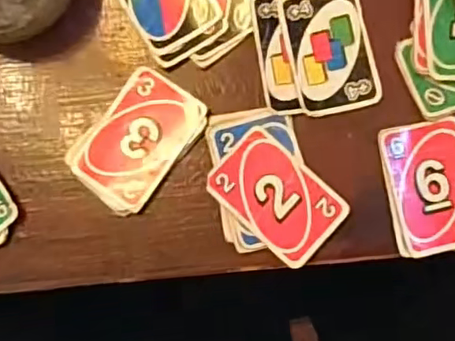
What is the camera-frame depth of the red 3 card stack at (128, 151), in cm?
37.3
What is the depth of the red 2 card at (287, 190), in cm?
36.9
